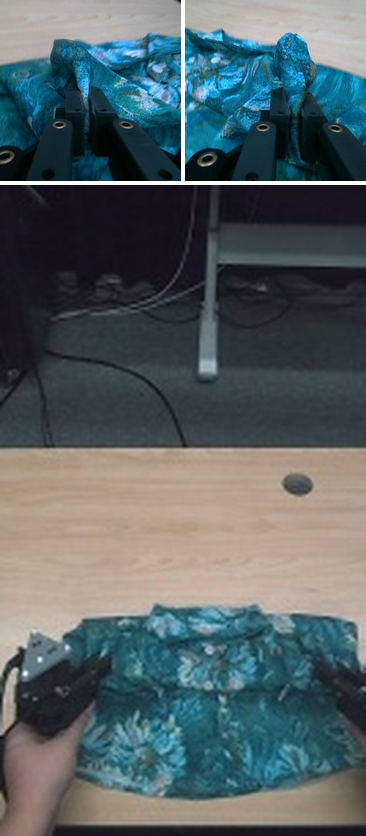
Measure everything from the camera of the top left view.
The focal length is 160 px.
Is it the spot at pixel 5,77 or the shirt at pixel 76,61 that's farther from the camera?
spot at pixel 5,77

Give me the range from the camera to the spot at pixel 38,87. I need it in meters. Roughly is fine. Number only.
0.12

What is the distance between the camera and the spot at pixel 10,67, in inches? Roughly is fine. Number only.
6

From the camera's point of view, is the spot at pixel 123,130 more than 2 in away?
yes

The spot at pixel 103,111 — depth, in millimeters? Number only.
79

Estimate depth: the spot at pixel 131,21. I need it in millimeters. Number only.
341

